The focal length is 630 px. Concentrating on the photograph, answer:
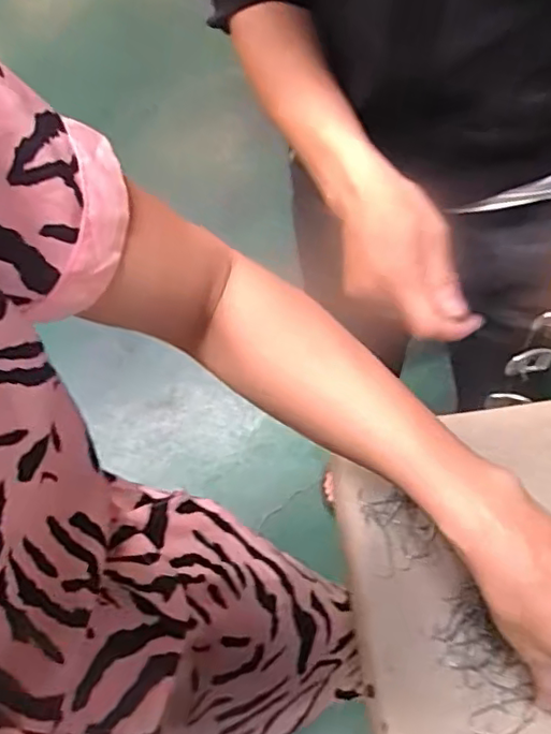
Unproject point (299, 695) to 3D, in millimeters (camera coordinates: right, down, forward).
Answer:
(25, 291, 560)

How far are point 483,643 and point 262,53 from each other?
43.3 cm

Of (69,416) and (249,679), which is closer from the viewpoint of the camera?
(69,416)

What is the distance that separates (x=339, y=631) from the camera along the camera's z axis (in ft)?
1.93

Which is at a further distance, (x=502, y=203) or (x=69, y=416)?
(x=502, y=203)

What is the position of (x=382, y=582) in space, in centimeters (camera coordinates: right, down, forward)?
(7.3, 14.2, 41.1)

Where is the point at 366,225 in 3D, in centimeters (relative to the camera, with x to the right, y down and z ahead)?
(6.0, -9.0, 39.2)

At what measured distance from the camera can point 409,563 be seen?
0.41m

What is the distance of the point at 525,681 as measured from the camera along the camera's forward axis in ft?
1.22

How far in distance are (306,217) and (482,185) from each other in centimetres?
18.3

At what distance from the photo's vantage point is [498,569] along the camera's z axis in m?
0.29

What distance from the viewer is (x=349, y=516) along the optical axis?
440 mm

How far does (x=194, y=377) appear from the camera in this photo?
4.607ft

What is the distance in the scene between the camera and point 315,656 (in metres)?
0.57

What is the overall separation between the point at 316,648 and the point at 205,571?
16.7cm

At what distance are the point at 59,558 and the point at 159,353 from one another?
3.504 ft

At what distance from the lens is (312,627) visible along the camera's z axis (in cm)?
55.5

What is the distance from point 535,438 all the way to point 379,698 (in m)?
0.21

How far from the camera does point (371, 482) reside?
1.476 ft

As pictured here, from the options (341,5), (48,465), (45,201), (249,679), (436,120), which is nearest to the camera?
(45,201)

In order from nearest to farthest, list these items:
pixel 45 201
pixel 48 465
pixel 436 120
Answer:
pixel 45 201 < pixel 48 465 < pixel 436 120

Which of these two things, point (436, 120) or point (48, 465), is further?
point (436, 120)

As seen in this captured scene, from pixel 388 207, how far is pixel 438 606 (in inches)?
10.18
